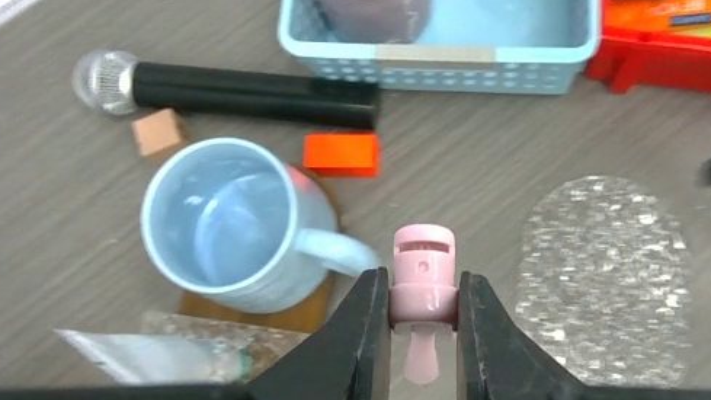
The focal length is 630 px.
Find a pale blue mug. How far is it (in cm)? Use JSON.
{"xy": [243, 242], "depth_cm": 43.6}
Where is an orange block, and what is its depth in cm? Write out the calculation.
Position in the image: (338, 154)
Endpoints: (304, 154), (378, 154)
Apparent size = 378 - 304 = 74 px
Physical size ≈ 5.4 cm
Depth = focal length × physical size / apparent size = 630 × 5.4 / 74 = 46.0 cm
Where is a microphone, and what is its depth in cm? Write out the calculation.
Position in the image: (119, 82)
Endpoints: (73, 79), (379, 101)
Apparent size = √((379 - 73)² + (101 - 79)²) = 307 px
Physical size ≈ 22.8 cm
Depth = focal length × physical size / apparent size = 630 × 22.8 / 307 = 46.8 cm
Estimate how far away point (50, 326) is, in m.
0.462
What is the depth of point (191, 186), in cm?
39.5
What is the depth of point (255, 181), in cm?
43.7
